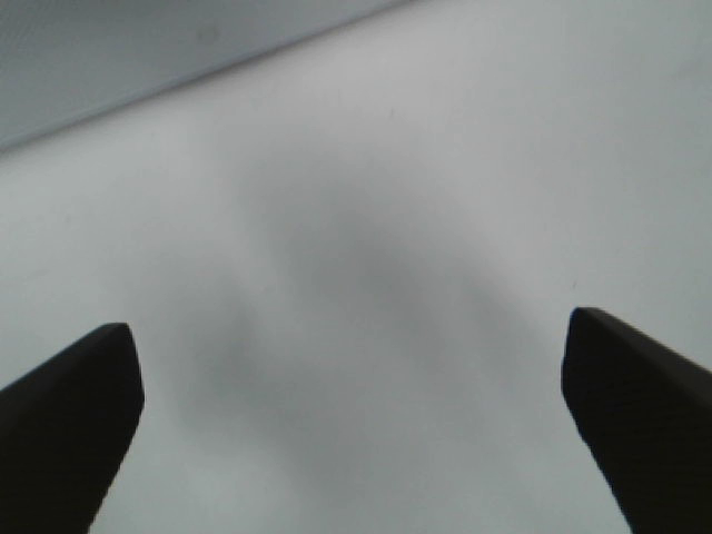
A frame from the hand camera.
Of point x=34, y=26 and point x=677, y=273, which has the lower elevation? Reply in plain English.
It's point x=677, y=273.
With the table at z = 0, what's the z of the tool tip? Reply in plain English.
The tips are 11.3 centimetres up.
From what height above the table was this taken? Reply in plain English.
The camera is at 23.7 centimetres.
